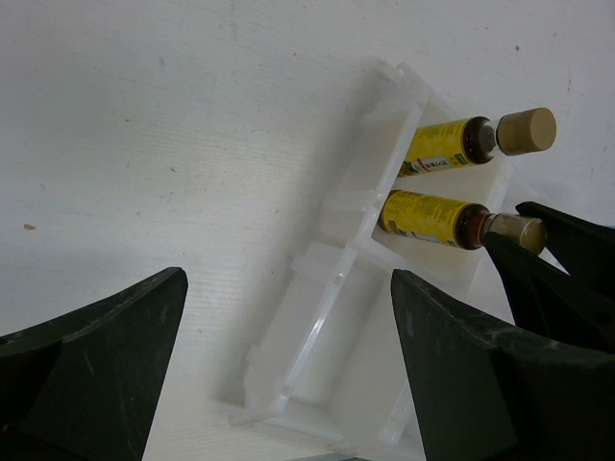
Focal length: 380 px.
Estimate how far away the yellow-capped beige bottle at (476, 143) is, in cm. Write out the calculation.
Real size ≈ 3.4 cm
Edges: (472, 118), (480, 164)
Apparent size = √((480 − 472)² + (164 − 118)²) = 47 px
Depth = focal length × real size / apparent size = 380 × 3.4 / 47 = 27.5 cm
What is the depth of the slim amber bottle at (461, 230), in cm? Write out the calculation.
Real size ≈ 3.4 cm
Edges: (459, 247), (467, 202)
Apparent size = √((467 − 459)² + (247 − 202)²) = 46 px
Depth = focal length × real size / apparent size = 380 × 3.4 / 46 = 28.1 cm
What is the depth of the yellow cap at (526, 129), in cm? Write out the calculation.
Real size ≈ 2.7 cm
Edges: (523, 112), (531, 152)
Apparent size = √((531 − 523)² + (152 − 112)²) = 41 px
Depth = focal length × real size / apparent size = 380 × 2.7 / 41 = 25.0 cm
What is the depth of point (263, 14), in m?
0.31
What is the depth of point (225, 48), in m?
0.30
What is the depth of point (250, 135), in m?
0.32
